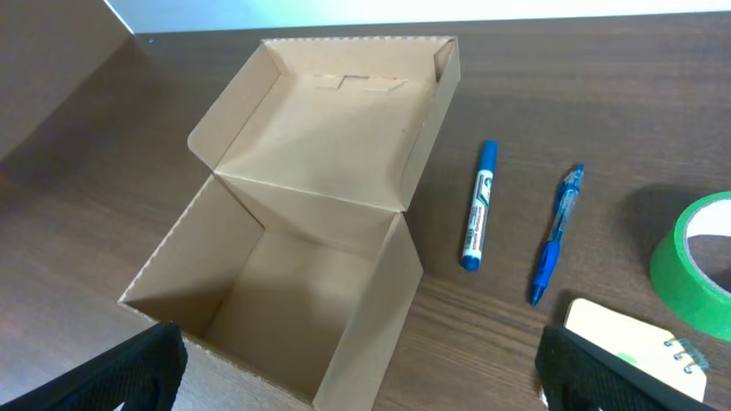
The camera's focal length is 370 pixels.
Q: Comparing the notepad at (637, 341) with the blue pen at (569, 188), which one lies closer to the fingertips of the gripper?
A: The notepad.
Q: In this wrist-camera shot, is the notepad at (637, 341) to the right or the left of the blue marker at (483, 186)?
A: Right.
Q: what side of the gripper is the green tape roll at (697, 298) on, horizontally speaking, in this image?
A: Right.
Q: Relative to where the green tape roll at (697, 298) is, is the blue marker at (483, 186) closer to the lens or farther from it?
A: Farther.
